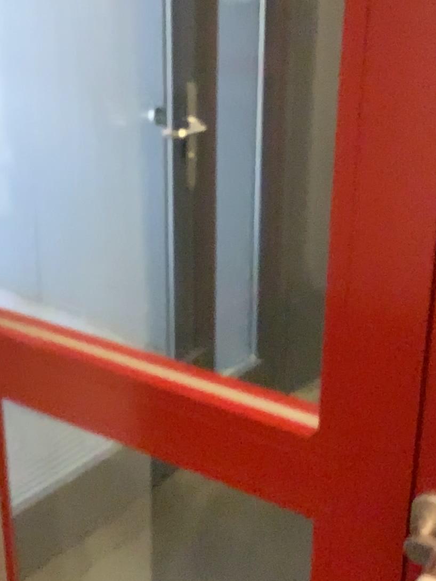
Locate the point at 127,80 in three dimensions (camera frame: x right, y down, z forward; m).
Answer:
(-0.17, -0.40, 1.63)

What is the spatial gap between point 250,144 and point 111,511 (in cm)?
138

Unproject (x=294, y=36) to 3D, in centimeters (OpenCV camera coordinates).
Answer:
(24, -78, 264)

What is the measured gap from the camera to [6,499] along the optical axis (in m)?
1.26

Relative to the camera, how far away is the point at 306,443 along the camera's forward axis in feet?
2.74

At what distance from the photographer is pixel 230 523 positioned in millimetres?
2448

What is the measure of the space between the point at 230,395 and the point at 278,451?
8cm

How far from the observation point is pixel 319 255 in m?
2.88

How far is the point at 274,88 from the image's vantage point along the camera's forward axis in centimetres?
273

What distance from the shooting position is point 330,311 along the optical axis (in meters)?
0.76

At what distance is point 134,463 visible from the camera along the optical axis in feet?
6.55

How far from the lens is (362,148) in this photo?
2.27ft

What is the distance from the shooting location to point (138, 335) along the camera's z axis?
6.19 feet

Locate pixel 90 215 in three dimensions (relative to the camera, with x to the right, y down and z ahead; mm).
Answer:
(-237, -139, 1599)
